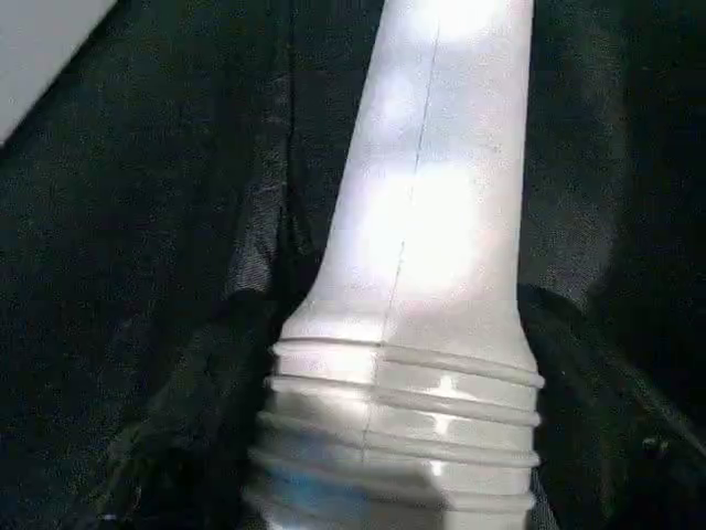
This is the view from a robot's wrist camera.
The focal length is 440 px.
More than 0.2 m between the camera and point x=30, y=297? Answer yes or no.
No.
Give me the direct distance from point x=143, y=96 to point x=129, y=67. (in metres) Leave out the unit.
0.012
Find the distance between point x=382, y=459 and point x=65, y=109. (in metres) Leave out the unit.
0.152
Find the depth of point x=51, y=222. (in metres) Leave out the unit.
0.137
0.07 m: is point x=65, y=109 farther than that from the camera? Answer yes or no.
Yes.
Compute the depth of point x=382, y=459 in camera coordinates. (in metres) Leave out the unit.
0.063
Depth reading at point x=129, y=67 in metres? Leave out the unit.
0.148
